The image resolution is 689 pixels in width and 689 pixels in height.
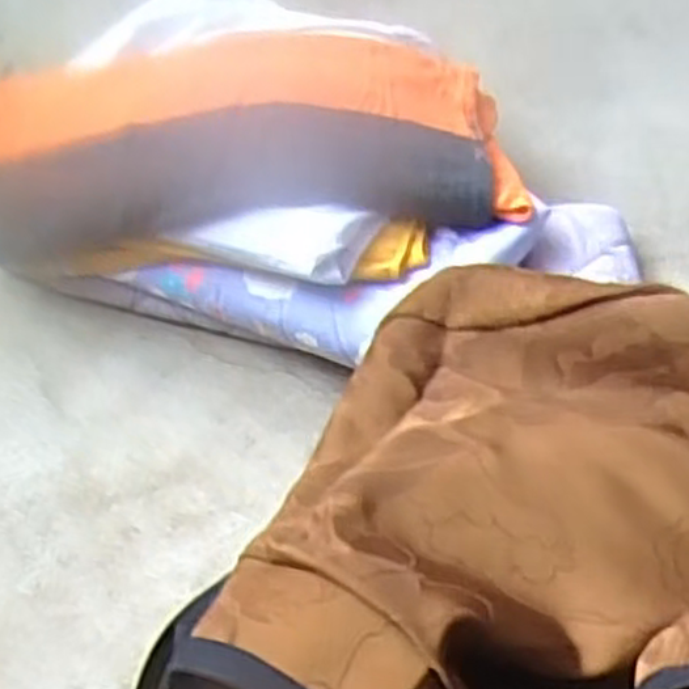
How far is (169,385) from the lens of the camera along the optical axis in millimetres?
845

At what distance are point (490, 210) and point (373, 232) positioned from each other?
0.10 meters

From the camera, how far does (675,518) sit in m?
0.28

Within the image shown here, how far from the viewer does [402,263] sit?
0.79 meters

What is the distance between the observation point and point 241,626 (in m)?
0.27

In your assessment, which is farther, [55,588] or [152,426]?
[152,426]

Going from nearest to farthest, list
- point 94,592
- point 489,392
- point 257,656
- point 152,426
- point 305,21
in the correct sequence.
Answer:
point 257,656 < point 489,392 < point 94,592 < point 152,426 < point 305,21

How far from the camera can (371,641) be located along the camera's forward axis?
26.1 centimetres

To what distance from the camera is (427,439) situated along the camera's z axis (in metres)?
0.31

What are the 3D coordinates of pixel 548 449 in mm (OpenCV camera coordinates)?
(61, 32, 292)

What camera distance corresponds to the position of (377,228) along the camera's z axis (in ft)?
2.65

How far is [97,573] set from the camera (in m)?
0.75

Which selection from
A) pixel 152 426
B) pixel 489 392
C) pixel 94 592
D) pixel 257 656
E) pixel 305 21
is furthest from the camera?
pixel 305 21

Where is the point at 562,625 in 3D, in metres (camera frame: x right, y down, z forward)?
(0.063, 0.081, 0.281)

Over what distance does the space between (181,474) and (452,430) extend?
52.8 centimetres

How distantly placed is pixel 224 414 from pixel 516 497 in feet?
1.85

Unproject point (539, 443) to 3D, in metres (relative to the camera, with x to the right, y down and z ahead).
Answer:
(0.059, 0.030, 0.295)

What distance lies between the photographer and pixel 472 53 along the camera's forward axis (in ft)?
3.91

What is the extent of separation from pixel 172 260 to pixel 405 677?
0.61 metres

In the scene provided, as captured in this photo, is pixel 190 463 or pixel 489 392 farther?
pixel 190 463

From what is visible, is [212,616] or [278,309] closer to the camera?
[212,616]

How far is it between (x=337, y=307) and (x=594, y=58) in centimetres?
46.2
